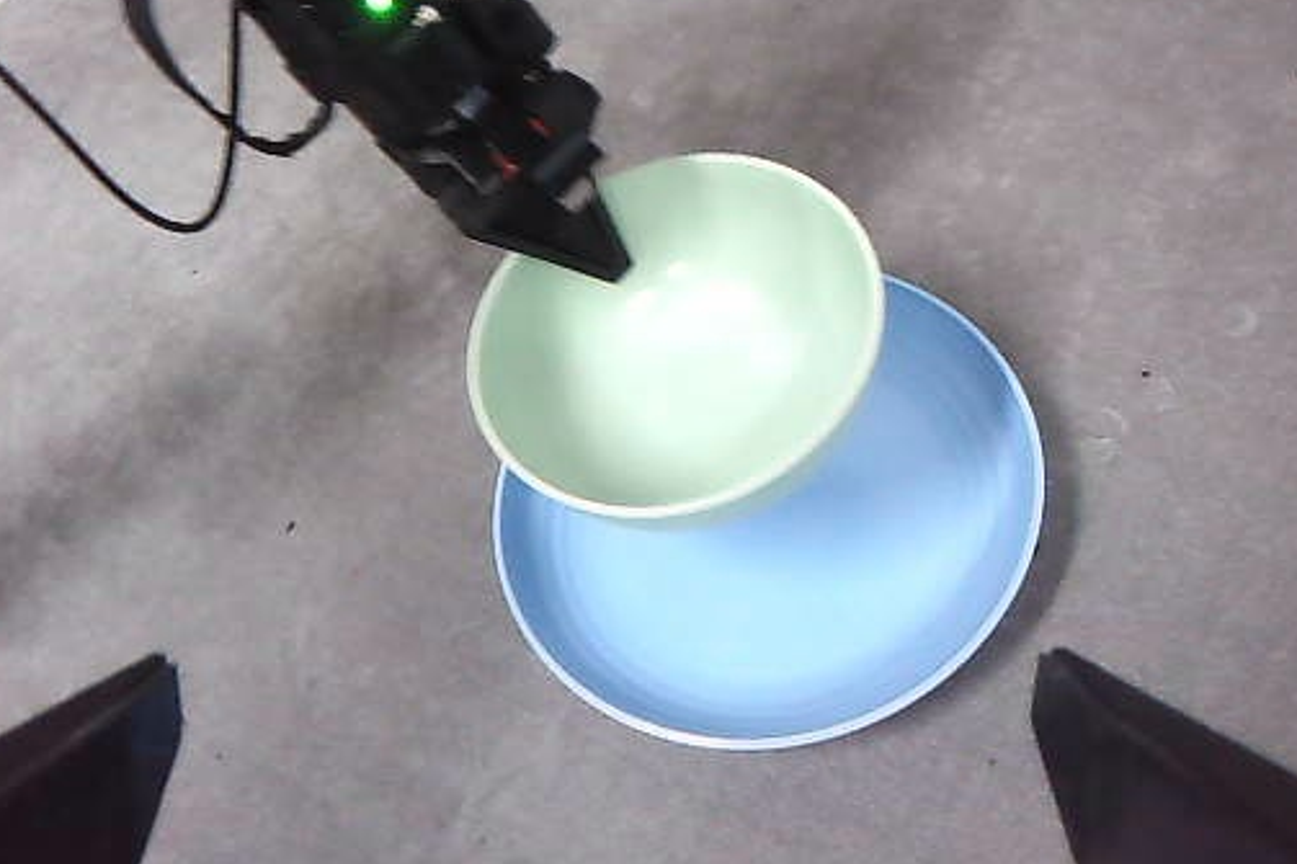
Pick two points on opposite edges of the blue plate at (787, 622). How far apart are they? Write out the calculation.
Physical size ≈ 18.6 cm
Edge pixels: (550, 666), (1034, 424)
Apparent size = √((1034 - 550)² + (666 - 424)²) = 541 px
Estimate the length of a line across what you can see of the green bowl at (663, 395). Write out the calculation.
Physical size ≈ 13.6 cm
Edge pixels: (514, 471), (848, 211)
Apparent size = √((848 - 514)² + (471 - 211)²) = 423 px
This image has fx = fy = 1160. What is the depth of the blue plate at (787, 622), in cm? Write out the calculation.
Distance = focal length × physical size / apparent size = 1160 × 18.6 / 541 = 39.9 cm
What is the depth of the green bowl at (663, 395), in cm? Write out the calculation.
Distance = focal length × physical size / apparent size = 1160 × 13.6 / 423 = 37.3 cm
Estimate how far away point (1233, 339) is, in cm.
42.2
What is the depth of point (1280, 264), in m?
0.432
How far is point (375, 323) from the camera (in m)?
0.546
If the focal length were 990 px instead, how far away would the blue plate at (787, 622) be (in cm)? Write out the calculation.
Distance = focal length × physical size / apparent size = 990 × 18.6 / 541 = 34.0 cm
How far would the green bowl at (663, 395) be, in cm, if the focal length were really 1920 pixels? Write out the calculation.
Distance = focal length × physical size / apparent size = 1920 × 13.6 / 423 = 61.7 cm
